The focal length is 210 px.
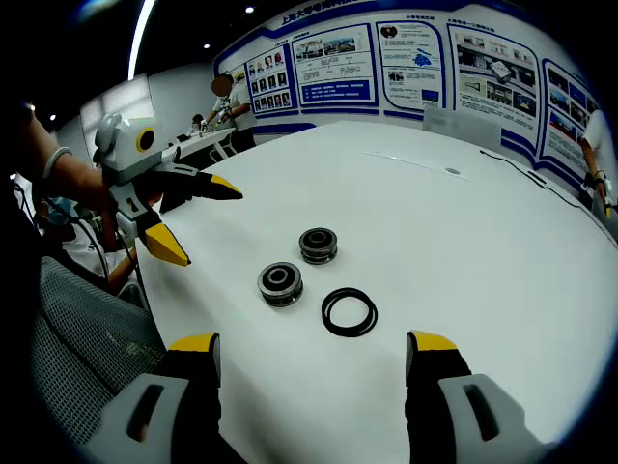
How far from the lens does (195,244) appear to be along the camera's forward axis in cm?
27.6

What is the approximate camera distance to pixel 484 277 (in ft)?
0.556

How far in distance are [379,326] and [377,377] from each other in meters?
0.046

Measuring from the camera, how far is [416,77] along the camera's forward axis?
1348 millimetres

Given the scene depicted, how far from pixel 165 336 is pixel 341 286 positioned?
19.4 cm

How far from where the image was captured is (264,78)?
8.085 feet

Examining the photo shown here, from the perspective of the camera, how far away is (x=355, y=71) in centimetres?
168.4

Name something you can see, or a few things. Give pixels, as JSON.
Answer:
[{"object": "loose black rubber ring", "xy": [350, 311]}]

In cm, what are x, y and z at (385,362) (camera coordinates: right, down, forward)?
(5.6, 9.6, 12.9)

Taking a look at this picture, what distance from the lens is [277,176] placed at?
439 mm

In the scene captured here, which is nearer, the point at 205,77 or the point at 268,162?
the point at 268,162

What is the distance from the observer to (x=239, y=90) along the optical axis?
1.707 metres

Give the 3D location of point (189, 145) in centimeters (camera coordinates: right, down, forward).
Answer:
(-116.9, -88.8, 154.6)

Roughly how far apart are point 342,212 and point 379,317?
0.564 feet

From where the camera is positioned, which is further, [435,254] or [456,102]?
[456,102]

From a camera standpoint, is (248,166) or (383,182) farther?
(248,166)

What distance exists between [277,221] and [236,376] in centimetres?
21.4

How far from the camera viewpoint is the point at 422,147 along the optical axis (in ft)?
1.873
